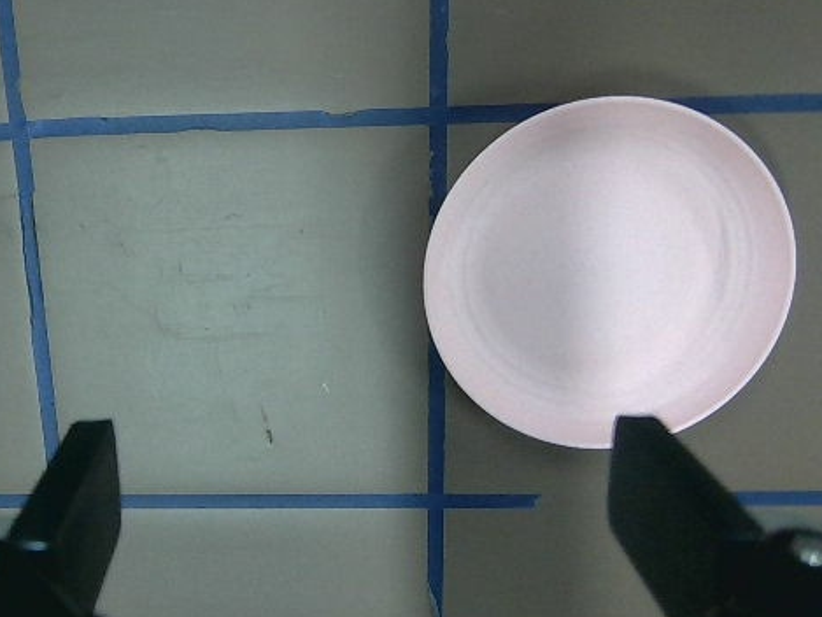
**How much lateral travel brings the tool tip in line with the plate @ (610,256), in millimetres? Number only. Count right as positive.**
+155

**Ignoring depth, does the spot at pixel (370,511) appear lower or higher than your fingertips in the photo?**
lower

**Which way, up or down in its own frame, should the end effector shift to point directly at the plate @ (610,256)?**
down

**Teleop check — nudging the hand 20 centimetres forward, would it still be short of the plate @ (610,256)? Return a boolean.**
true

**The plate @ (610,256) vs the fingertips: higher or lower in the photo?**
higher

